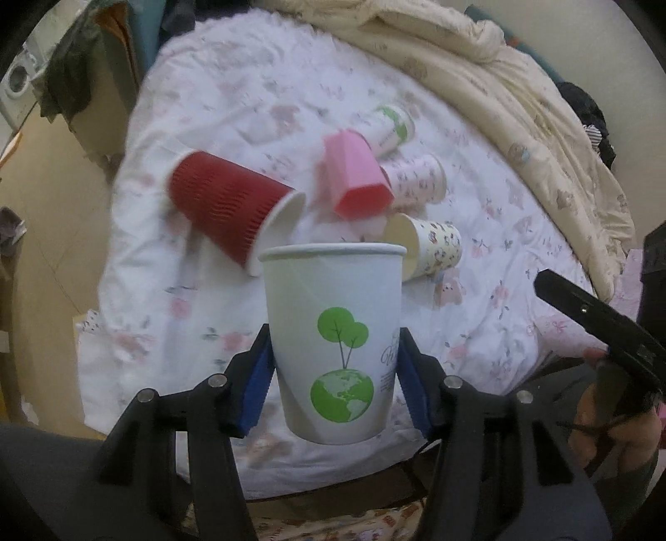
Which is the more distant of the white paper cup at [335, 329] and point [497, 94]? It's point [497, 94].
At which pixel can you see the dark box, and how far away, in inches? I can't answer that: there isn't a dark box in the photo.
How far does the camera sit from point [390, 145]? It's roughly 11.9 inches from the lens.
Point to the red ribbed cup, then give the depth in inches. [233, 204], 7.2 inches
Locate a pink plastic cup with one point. [356, 175]
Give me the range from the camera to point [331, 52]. It's roughly 16.0 inches from the lens.
